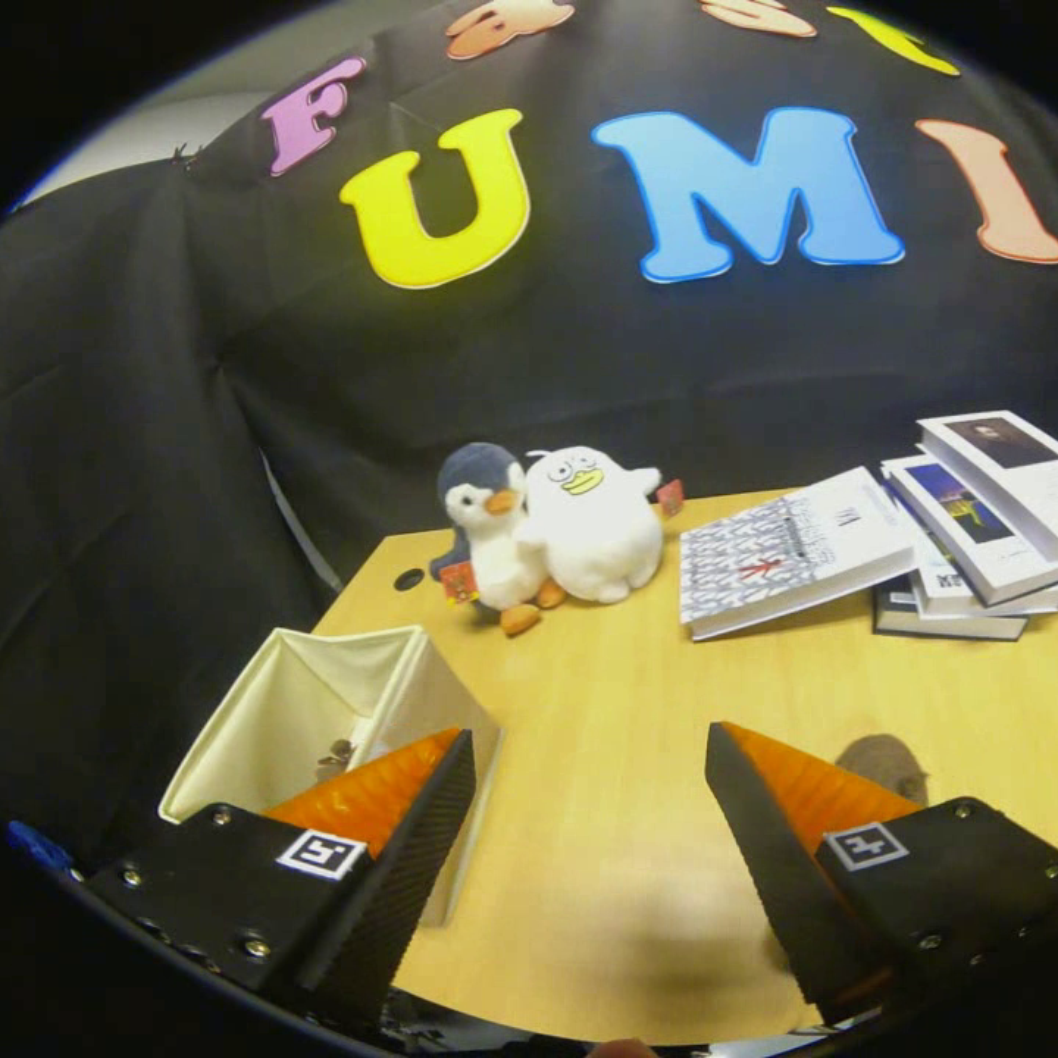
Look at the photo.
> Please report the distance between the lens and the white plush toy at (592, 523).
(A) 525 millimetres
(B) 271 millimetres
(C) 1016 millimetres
A
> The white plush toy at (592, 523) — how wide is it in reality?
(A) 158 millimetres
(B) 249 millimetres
A
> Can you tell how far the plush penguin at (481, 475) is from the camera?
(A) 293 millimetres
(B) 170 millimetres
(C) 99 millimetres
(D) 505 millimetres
D
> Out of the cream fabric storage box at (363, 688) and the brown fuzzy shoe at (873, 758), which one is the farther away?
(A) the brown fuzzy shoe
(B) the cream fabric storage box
B
